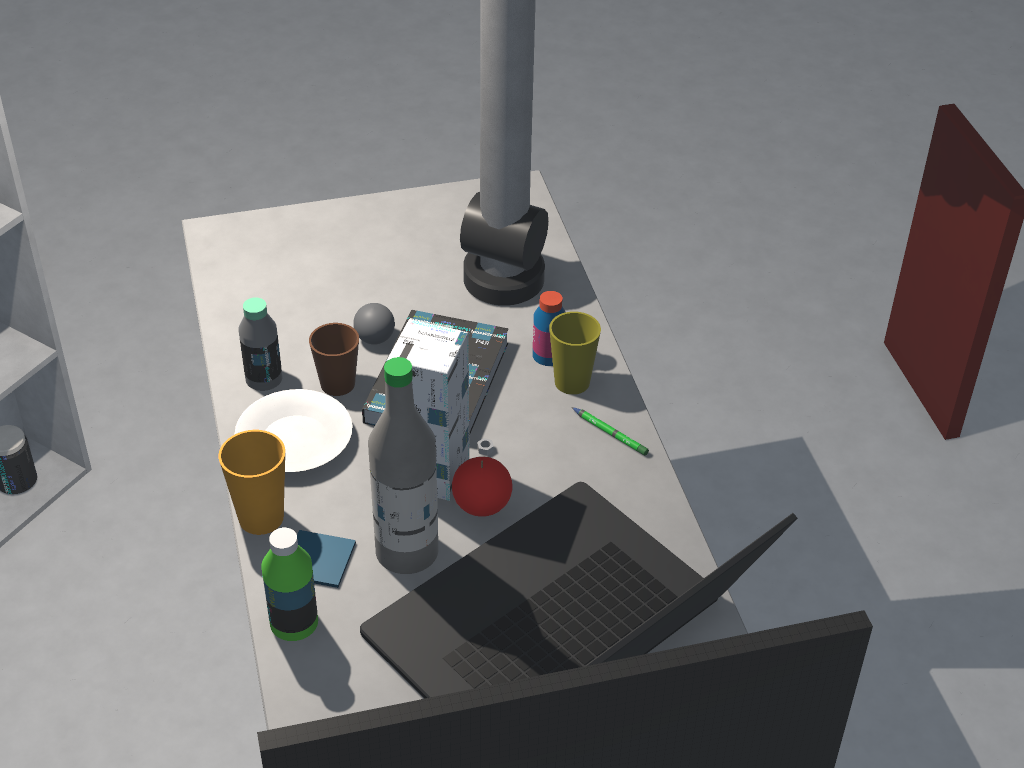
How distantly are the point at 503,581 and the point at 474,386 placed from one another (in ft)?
1.046

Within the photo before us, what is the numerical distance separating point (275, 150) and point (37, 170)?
23.02 inches

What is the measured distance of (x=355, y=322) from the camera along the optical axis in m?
2.155

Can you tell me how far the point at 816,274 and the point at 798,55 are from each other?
0.946 m

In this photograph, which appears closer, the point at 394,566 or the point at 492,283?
the point at 394,566

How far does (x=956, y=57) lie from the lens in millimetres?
4360

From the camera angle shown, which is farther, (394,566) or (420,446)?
(394,566)

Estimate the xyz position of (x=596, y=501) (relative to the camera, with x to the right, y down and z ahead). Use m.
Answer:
(0.104, 0.145, 1.960)

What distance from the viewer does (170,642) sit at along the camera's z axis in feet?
9.462

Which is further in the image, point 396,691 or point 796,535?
point 796,535

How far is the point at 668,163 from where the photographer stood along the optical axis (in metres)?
3.982

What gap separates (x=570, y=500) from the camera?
196.0cm

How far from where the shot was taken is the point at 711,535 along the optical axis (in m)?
3.088

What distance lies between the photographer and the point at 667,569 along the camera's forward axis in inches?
74.11

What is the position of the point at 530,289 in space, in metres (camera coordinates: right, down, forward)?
(0.026, -0.133, 2.237)

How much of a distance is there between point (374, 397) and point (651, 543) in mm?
418

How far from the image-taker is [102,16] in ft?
14.622

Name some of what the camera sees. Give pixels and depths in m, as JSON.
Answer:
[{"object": "pen", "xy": [611, 431], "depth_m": 2.053}]
